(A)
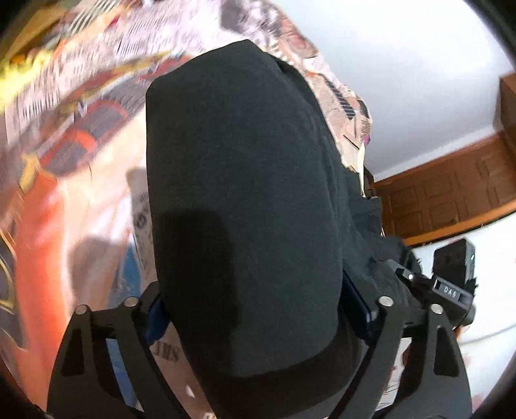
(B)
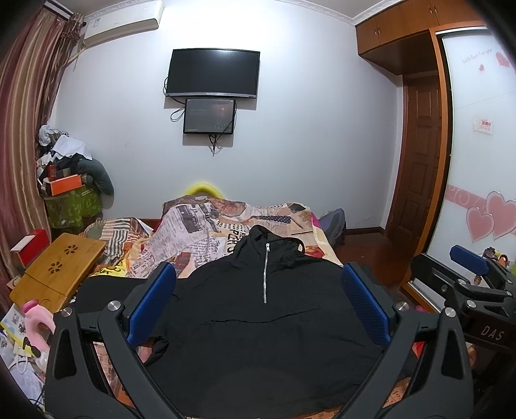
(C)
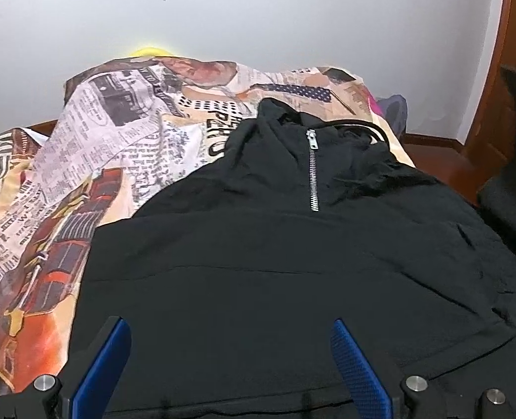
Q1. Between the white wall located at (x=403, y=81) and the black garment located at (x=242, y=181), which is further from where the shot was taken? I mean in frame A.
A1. white wall

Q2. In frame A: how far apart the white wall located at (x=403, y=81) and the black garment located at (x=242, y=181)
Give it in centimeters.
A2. 167.0

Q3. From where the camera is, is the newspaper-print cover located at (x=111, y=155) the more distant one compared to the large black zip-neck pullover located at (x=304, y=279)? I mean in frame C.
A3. yes

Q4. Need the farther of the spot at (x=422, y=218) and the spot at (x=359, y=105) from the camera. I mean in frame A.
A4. spot at (x=422, y=218)

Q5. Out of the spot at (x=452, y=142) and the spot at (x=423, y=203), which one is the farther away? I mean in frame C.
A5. spot at (x=452, y=142)

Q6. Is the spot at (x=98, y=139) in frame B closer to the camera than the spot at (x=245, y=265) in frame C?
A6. no

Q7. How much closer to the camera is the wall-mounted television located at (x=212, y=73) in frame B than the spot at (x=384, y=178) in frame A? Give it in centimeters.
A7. 68.7

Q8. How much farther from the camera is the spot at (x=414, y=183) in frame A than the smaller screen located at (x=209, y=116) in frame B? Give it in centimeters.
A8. 23.3

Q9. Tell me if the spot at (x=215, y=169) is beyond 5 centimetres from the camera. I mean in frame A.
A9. yes

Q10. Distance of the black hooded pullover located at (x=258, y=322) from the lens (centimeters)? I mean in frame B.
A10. 37.1

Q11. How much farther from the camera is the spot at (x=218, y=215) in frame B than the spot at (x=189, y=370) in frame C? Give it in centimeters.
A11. 71.1

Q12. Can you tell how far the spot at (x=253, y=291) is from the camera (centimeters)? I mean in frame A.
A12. 7.0

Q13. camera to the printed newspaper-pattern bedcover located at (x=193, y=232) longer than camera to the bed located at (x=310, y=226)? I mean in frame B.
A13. no

